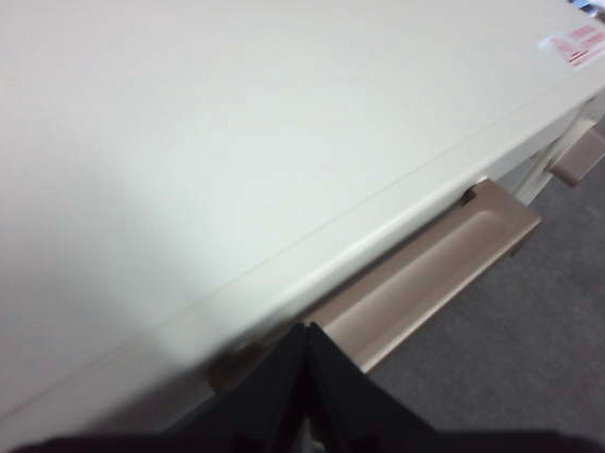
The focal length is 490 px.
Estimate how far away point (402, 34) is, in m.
0.23
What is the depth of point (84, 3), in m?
0.20
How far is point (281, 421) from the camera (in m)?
0.09
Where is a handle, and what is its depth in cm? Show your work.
Location: (437, 266)
Endpoints: (404, 247), (449, 300)
Apparent size = sqrt((449 - 404)^2 + (300 - 247)^2) = 70 px
True size: about 2.3 cm
Depth = focal length * true size / apparent size = 490 * 2.3 / 70 = 16.1 cm
